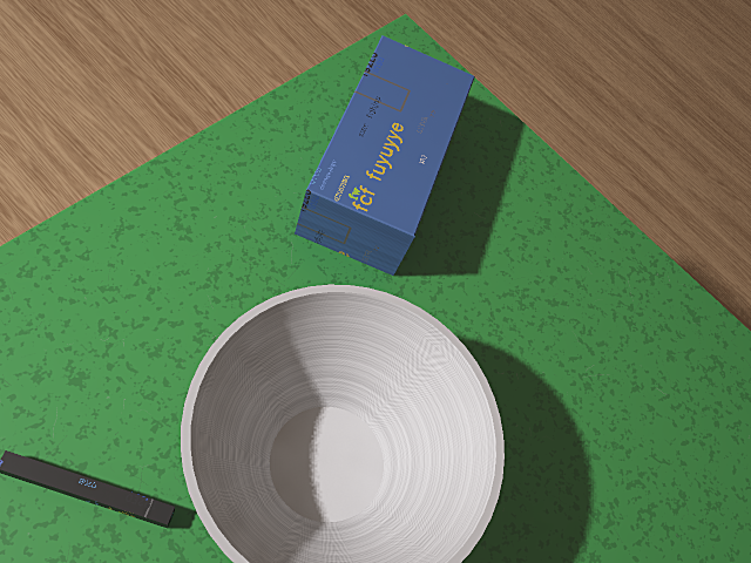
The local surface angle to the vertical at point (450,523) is 32°.
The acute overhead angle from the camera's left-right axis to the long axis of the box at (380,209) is 71°.
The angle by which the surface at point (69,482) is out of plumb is 90°.
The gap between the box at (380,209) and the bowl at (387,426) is 5.3 cm.
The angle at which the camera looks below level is 60°.
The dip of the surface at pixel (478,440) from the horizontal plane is 60°.
